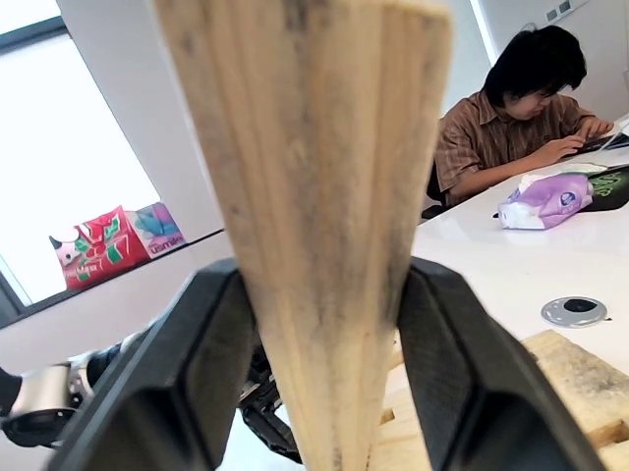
measured depth of the point at (620, 444) = 175 mm
straight-line distance the point at (329, 386) to the point at (620, 444) = 212 mm
estimated depth of the point at (329, 386) = 95 mm
distance camera to the point at (444, 190) = 1134 mm
the point at (444, 190) to the point at (538, 268) dist = 757 mm
range to the point at (228, 170) = 60 mm
